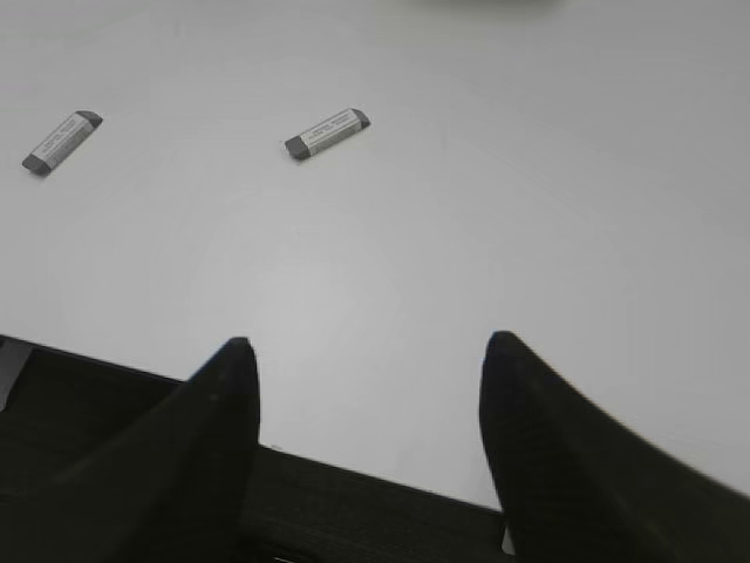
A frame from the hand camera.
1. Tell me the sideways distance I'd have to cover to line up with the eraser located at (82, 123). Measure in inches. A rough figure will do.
left: 8
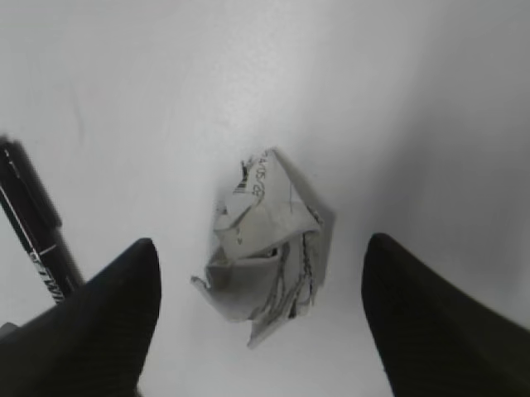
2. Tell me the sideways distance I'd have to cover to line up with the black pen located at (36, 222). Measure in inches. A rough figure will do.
left: 3
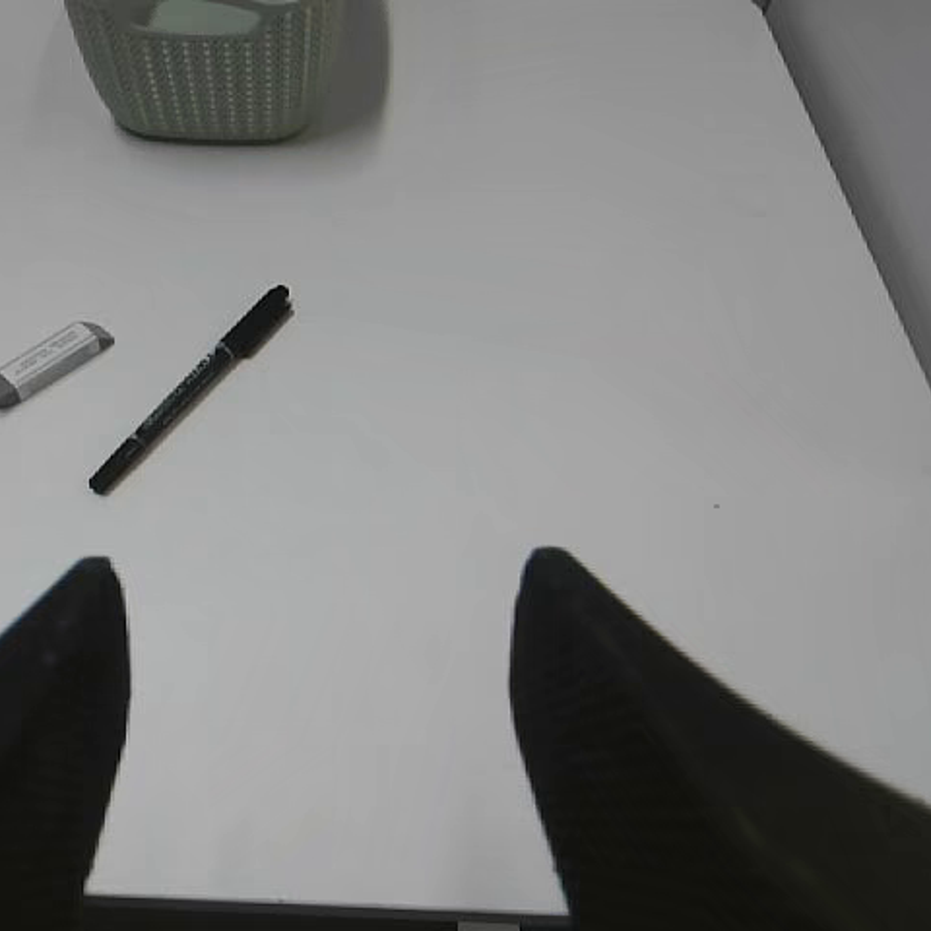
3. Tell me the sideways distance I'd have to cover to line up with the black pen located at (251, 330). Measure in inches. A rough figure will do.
left: 1
